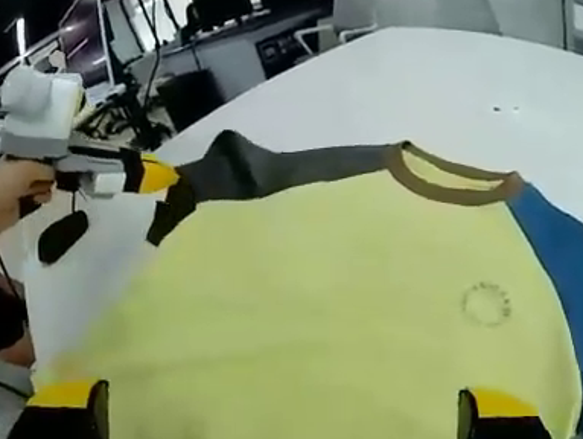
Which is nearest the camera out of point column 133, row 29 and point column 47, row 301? Point column 47, row 301.
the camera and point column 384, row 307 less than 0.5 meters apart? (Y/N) Y.
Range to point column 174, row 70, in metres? About 2.51 meters.
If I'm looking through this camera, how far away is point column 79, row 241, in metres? About 0.38 meters.
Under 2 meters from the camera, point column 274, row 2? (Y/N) N.
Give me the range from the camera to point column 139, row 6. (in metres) About 4.39 meters.
